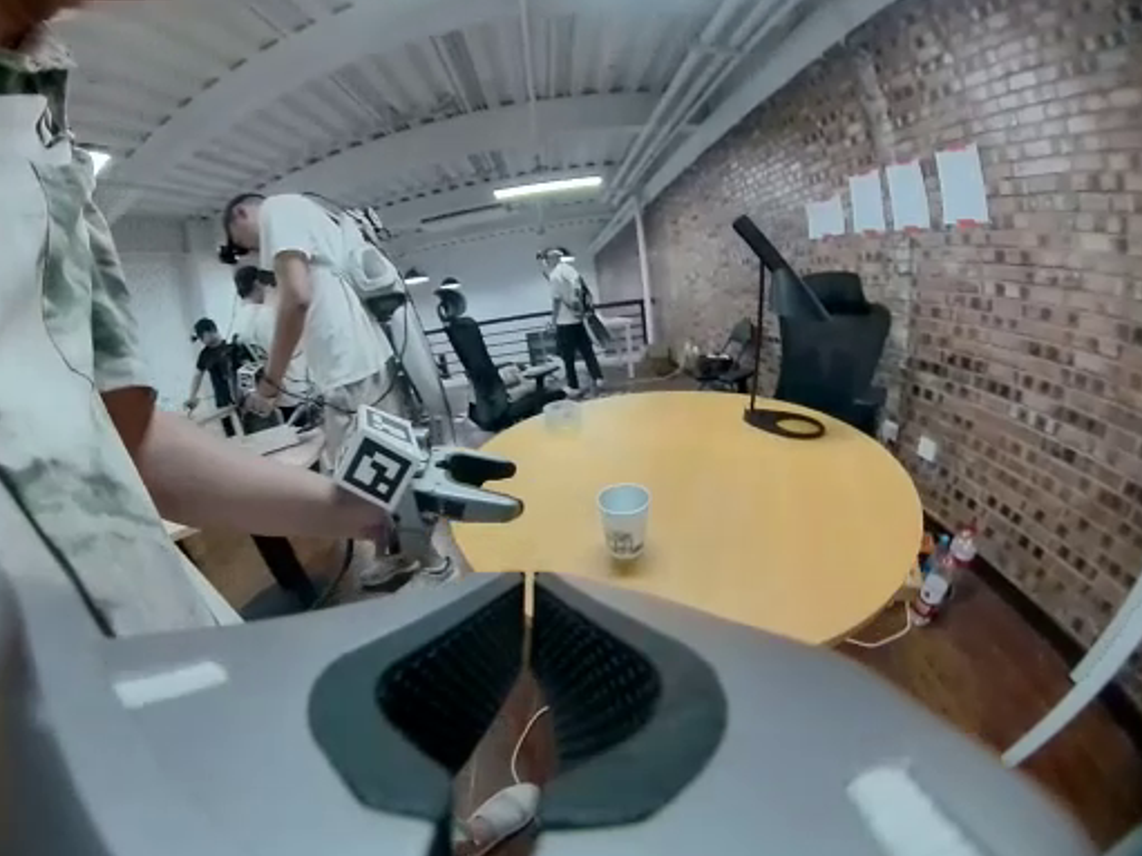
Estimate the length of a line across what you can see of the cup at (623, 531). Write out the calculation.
Real size ≈ 10.3 cm
Endpoints: (623, 486), (623, 559)
Size in pixels = 559 − 486 = 73 px
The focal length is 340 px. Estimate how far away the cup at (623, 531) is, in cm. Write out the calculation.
Depth = focal length × real size ÷ size in pixels = 340 × 10.3 ÷ 73 = 48.0 cm
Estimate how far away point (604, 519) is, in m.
0.432
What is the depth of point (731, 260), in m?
2.448
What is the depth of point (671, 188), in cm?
318.6
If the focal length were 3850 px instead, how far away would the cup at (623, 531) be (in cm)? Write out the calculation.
Depth = focal length × real size ÷ size in pixels = 3850 × 10.3 ÷ 73 = 543.2 cm
